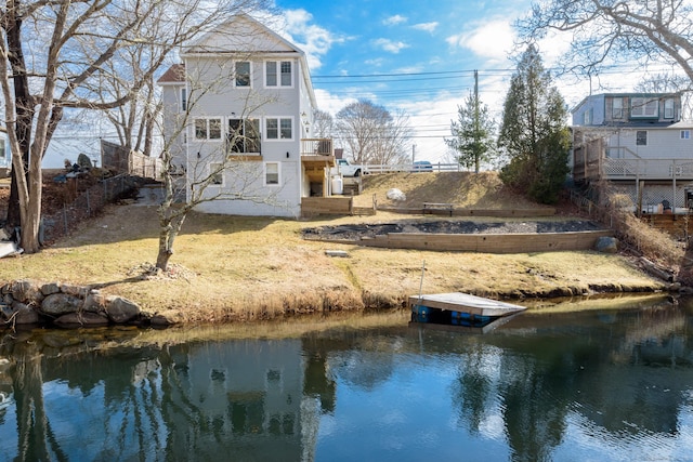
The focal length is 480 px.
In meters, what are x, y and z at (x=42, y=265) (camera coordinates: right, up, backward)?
(-10.56, -1.21, -16.61)

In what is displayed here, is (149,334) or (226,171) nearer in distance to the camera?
(149,334)

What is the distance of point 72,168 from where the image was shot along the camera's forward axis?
29.2 meters

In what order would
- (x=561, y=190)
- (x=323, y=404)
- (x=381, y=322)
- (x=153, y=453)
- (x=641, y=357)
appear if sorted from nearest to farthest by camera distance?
(x=153, y=453)
(x=323, y=404)
(x=641, y=357)
(x=381, y=322)
(x=561, y=190)

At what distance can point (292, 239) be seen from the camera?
2269cm

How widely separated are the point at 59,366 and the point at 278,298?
6.62 meters

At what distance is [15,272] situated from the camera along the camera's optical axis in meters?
15.8

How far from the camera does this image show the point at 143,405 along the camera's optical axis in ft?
31.4

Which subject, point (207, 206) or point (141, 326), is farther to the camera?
point (207, 206)

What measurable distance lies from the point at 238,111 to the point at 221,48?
3.76 m

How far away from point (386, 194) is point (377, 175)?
14.1 ft

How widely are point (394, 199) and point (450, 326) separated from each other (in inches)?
707

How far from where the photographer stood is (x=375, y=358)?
12.3m

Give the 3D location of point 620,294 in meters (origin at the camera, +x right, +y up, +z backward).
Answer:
(11.16, -2.60, -19.41)

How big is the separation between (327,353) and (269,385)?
2.31m

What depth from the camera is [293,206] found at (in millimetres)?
26969

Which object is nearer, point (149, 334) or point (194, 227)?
point (149, 334)

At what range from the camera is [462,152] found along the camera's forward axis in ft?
117

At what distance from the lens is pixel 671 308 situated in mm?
17484

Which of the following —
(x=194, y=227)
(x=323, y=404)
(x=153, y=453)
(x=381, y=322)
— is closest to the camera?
(x=153, y=453)

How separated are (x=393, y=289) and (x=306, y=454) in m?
10.5

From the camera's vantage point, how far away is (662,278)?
67.1 ft

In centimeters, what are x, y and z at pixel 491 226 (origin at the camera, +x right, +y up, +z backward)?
(754, 23, -2489)
